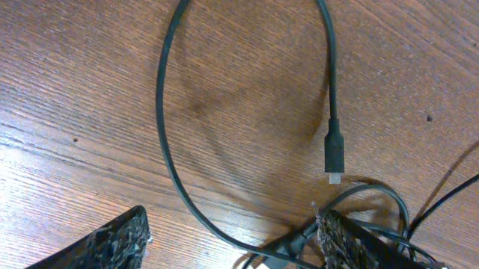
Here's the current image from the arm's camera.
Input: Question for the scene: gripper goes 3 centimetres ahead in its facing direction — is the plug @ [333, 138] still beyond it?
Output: yes
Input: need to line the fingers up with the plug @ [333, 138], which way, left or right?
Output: Should be right.
